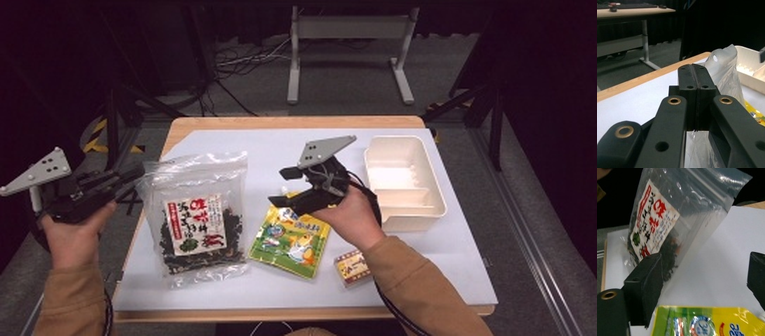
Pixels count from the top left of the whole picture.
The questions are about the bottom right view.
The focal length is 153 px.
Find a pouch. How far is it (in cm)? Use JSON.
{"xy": [712, 323], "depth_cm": 25.1}
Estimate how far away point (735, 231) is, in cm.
42.0
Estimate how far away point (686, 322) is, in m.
0.245
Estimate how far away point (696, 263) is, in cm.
34.9
